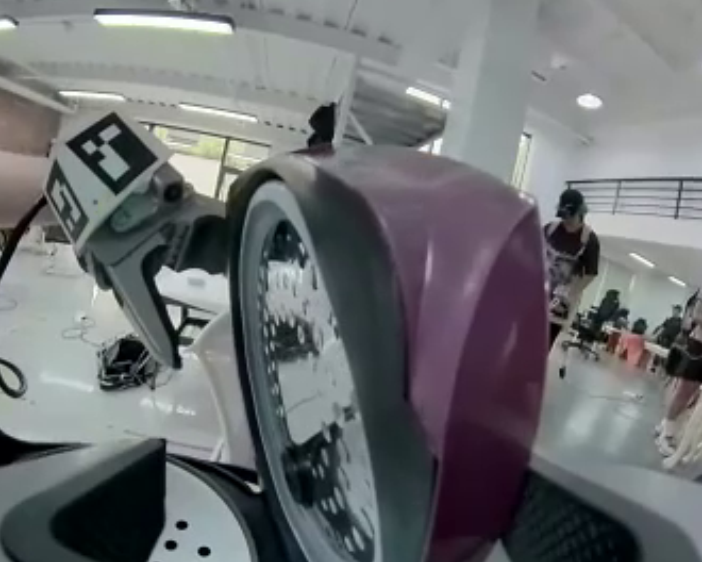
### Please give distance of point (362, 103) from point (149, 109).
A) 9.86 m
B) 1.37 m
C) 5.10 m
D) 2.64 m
C

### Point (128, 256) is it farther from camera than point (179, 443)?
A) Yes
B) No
B

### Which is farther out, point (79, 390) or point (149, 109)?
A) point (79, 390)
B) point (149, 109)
B

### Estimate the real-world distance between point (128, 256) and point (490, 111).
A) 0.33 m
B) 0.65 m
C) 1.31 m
C

